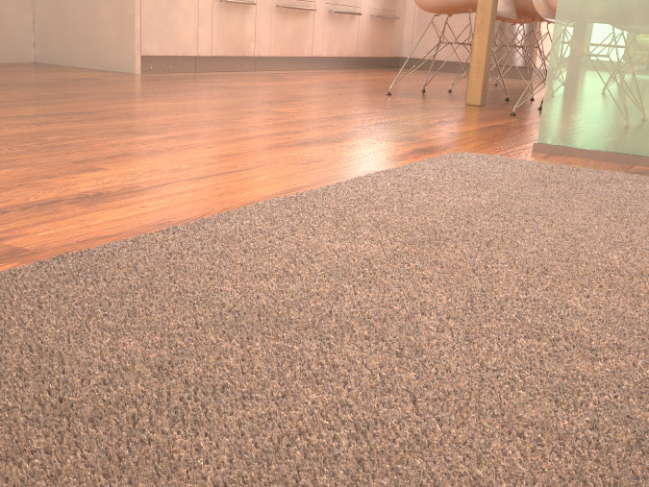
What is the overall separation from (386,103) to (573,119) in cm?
150

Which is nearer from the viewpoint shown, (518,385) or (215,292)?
(518,385)

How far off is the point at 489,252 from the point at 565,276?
14 centimetres

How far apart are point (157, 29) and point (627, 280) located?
3.99 m

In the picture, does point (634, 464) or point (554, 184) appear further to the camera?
point (554, 184)

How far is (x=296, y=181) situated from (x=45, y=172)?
0.50 m

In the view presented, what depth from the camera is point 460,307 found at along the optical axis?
960 mm

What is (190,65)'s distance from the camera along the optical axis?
5024 mm

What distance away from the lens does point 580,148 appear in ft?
8.17

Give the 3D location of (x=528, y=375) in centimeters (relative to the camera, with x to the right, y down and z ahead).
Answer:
(19, 12, 78)

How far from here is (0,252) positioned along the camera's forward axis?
3.73 ft

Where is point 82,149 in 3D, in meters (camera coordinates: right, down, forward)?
(-0.57, -0.22, 2.03)

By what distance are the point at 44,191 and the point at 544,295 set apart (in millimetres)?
930

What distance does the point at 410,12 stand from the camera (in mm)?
7479

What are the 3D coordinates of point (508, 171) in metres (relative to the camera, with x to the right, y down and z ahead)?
(0.43, -0.17, 2.01)

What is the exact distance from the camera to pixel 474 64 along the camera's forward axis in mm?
4067

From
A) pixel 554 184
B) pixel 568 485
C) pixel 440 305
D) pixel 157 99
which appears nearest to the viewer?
pixel 568 485

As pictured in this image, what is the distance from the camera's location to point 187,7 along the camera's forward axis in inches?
193

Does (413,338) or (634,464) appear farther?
(413,338)

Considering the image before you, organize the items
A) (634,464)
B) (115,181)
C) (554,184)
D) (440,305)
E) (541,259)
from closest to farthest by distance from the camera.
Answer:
(634,464) < (440,305) < (541,259) < (115,181) < (554,184)

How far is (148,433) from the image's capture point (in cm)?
61

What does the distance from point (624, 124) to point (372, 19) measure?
4.79 meters

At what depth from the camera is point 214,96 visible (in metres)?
3.62
